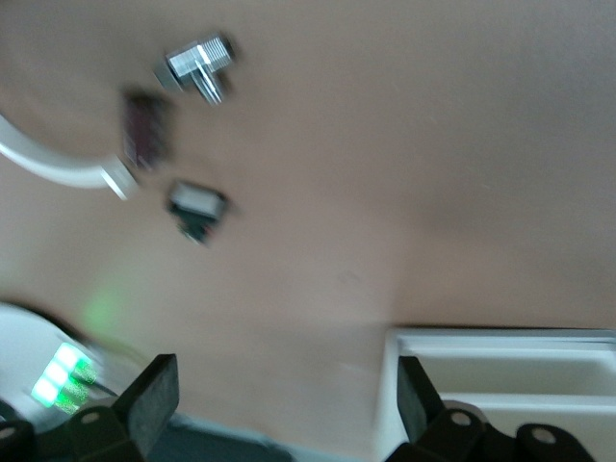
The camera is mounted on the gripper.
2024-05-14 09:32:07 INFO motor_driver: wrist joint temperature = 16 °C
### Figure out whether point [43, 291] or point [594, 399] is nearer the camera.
Point [594, 399]

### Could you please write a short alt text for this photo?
A blurry view past black gripper fingers shows several small objects on a brownish surface.

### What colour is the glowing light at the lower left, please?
The glowing light is green.

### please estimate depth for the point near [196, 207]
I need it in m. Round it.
0.35m

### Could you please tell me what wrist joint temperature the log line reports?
16 °C

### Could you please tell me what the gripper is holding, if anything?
Nothing that can be seen

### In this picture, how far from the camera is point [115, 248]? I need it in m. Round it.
0.43m

